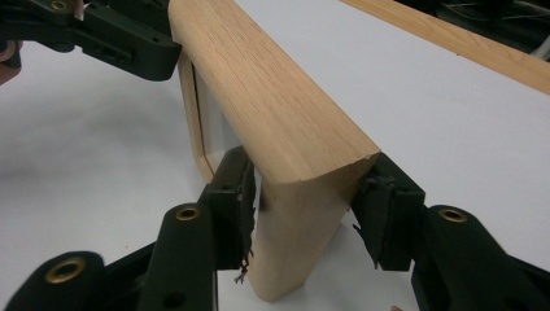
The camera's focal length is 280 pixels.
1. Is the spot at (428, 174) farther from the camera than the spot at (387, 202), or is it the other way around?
spot at (428, 174)
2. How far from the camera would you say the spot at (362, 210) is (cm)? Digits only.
8.5
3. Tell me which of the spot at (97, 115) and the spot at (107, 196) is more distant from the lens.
spot at (97, 115)
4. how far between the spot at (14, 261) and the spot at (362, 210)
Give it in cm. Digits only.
21.9
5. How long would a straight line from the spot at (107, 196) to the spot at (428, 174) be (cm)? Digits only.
24.1
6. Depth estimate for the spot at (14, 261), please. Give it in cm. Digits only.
17.9
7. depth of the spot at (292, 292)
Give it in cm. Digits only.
16.4
